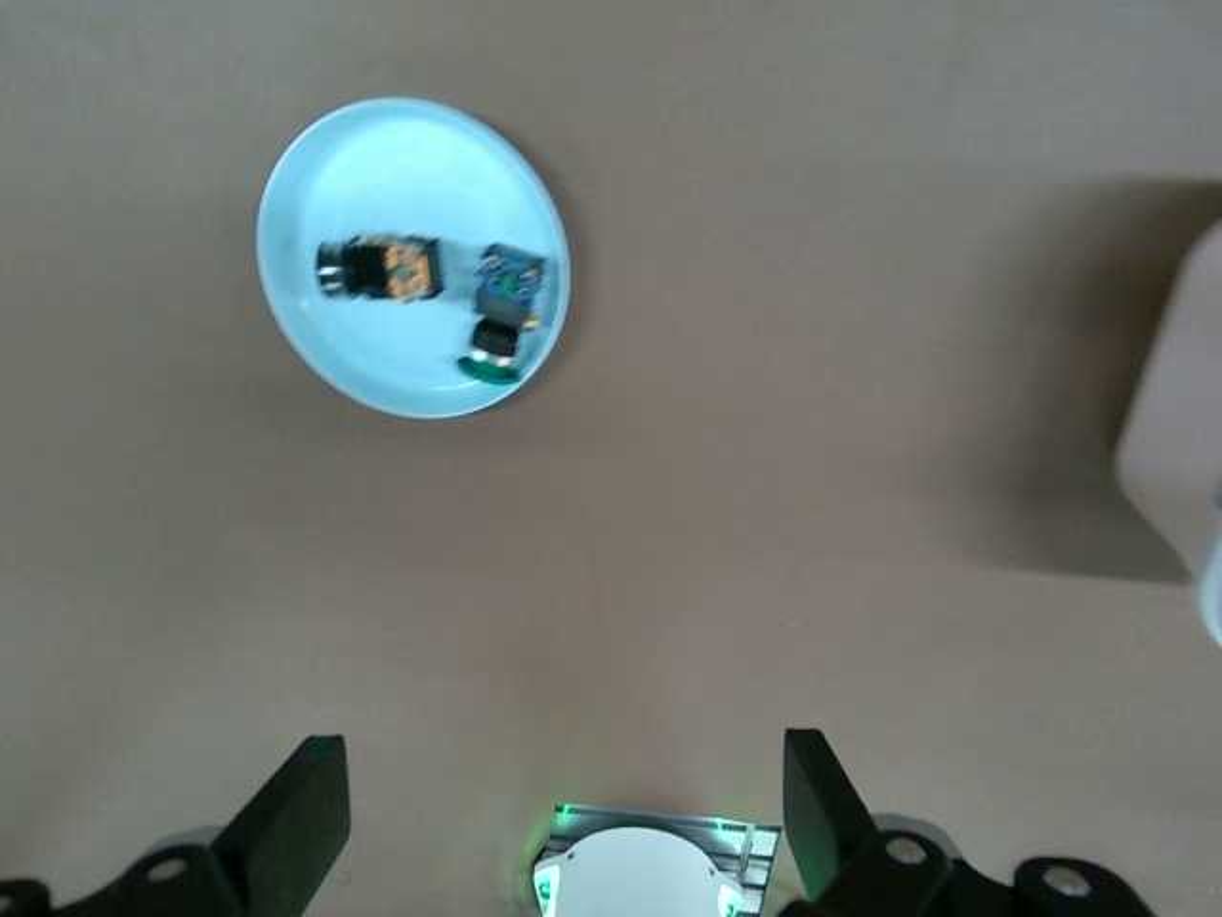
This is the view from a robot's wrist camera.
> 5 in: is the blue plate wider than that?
yes
